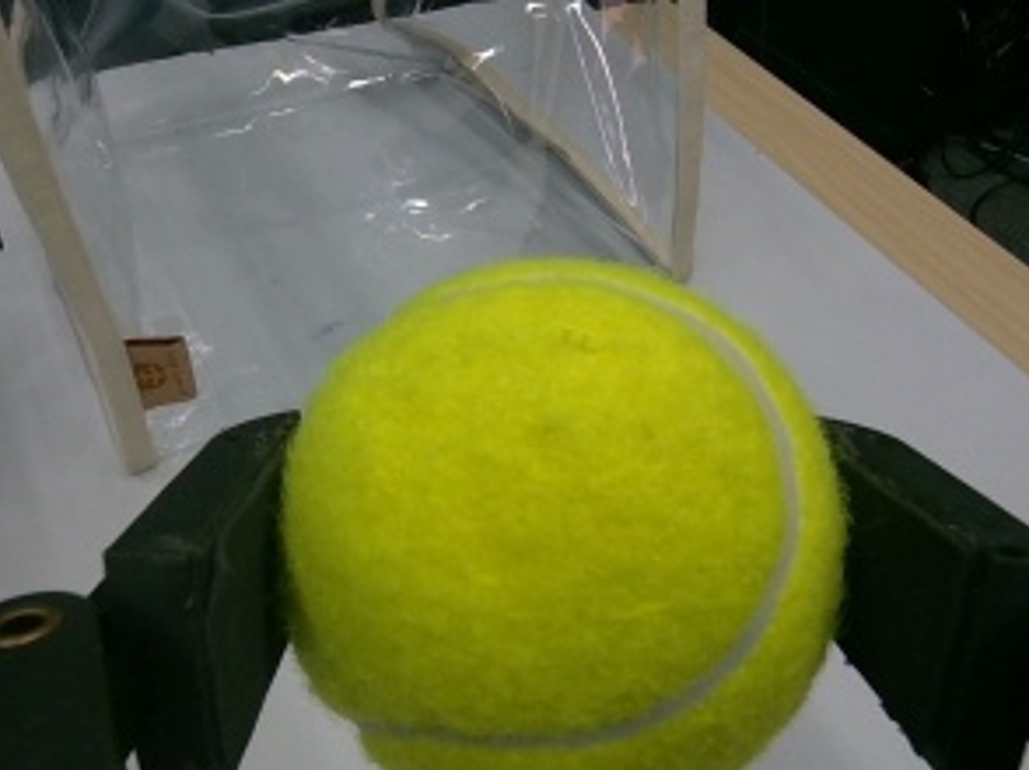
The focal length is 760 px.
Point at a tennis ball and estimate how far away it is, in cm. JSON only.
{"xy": [565, 526], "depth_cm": 7.0}
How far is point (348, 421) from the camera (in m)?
0.080
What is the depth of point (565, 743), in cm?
7.0
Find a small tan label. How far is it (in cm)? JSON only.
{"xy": [159, 358], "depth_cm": 23.7}
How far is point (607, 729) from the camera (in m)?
0.069
